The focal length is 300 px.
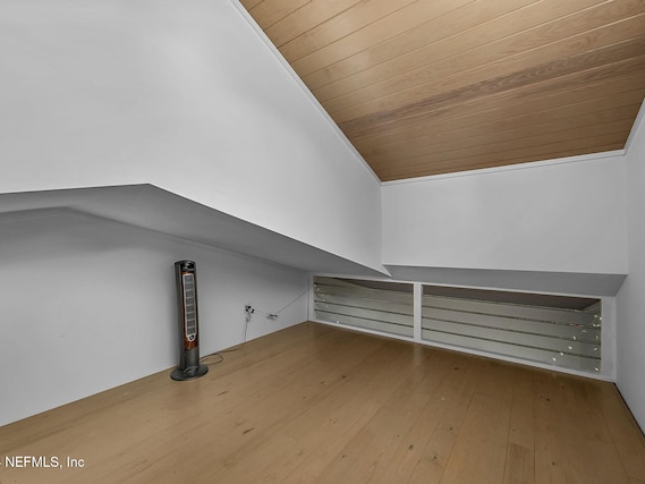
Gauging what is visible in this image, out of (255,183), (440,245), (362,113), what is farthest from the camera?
(440,245)

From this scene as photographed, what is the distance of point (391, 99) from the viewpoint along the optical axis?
2069mm

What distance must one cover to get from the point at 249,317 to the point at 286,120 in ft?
7.08

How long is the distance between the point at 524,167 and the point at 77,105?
9.26ft

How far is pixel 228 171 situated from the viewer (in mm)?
1735

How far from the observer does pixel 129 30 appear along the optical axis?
131 centimetres

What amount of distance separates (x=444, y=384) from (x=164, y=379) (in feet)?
7.27

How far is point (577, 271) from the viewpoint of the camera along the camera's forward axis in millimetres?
2197

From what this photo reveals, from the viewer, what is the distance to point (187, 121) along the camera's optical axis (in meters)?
1.55

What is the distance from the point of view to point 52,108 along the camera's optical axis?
1.15 metres

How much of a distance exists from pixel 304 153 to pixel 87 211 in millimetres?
1564

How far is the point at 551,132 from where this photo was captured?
202 cm

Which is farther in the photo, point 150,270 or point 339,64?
point 150,270

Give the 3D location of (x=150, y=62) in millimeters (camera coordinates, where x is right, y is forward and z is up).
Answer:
(-798, 1390, 830)

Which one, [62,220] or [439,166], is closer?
[62,220]

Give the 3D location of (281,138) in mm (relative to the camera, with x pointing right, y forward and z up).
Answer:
(-277, 2037, 699)

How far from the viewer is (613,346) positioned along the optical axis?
2303 millimetres

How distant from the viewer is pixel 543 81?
5.55 ft

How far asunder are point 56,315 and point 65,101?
5.09 ft

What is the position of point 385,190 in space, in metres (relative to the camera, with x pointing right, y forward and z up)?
(0.66, 3.12, 0.53)

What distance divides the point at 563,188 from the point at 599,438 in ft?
5.28

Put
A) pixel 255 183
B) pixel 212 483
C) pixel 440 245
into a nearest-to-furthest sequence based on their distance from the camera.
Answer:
pixel 212 483 → pixel 255 183 → pixel 440 245

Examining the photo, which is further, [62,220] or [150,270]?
[150,270]
